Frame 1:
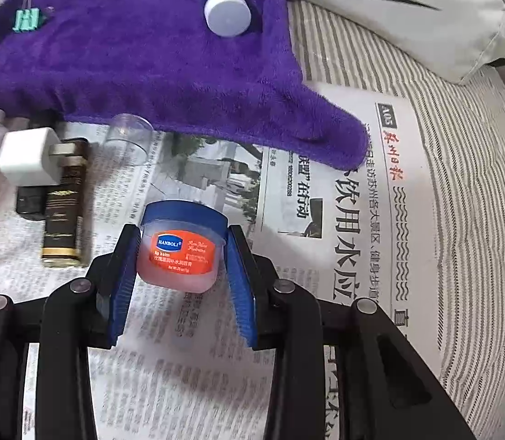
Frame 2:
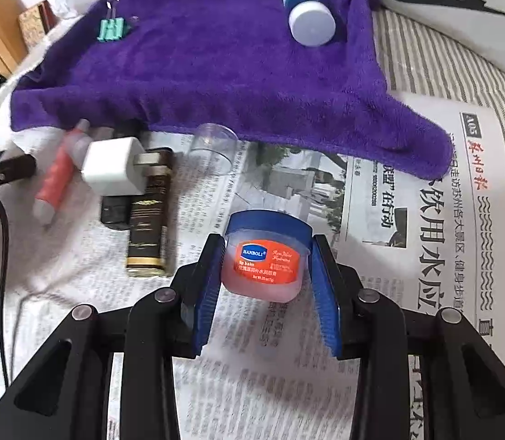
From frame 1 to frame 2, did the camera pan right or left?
left
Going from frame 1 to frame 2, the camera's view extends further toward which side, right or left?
left
